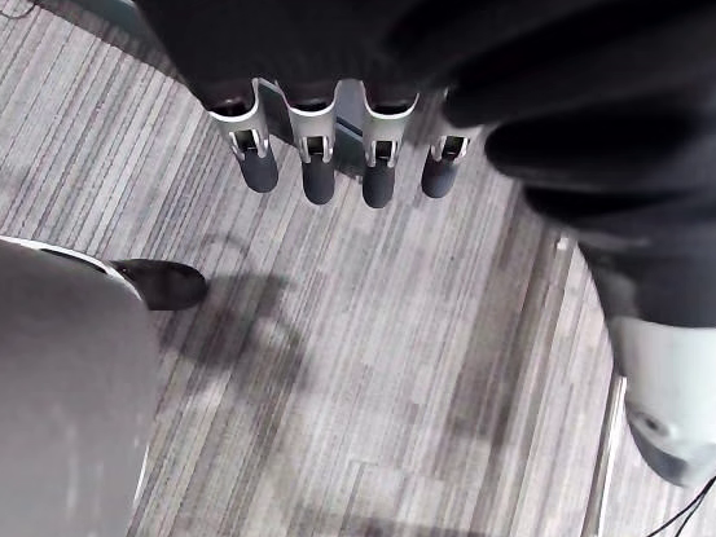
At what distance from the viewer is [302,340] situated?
0.637 m

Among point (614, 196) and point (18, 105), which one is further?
point (18, 105)

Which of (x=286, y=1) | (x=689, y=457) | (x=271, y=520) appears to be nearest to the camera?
(x=286, y=1)

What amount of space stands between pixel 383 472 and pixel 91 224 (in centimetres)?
59.5

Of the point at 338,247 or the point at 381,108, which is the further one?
the point at 338,247

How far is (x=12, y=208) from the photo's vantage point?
1.648 ft

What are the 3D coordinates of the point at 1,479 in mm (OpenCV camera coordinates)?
(-107, 64, 116)

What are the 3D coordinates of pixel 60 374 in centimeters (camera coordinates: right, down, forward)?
(-10.9, 3.9, 14.5)

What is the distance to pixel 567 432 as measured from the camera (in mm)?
856

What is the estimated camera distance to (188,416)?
22.17 inches

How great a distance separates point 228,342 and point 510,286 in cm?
56.8

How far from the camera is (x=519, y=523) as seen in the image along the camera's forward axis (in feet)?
2.581

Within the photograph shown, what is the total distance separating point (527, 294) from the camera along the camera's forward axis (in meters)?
0.837

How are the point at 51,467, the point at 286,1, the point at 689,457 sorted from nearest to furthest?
1. the point at 286,1
2. the point at 689,457
3. the point at 51,467

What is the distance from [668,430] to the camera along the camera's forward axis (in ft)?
0.324

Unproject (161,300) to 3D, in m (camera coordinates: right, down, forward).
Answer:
(-0.233, 0.039, 0.471)

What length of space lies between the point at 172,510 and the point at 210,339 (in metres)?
0.244

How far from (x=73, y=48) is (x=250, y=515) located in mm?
697

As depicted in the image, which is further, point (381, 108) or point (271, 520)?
point (271, 520)

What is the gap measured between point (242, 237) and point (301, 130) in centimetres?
49.6

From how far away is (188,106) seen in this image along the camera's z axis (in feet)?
1.934

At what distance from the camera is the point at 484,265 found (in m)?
0.796

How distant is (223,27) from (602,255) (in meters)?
0.085
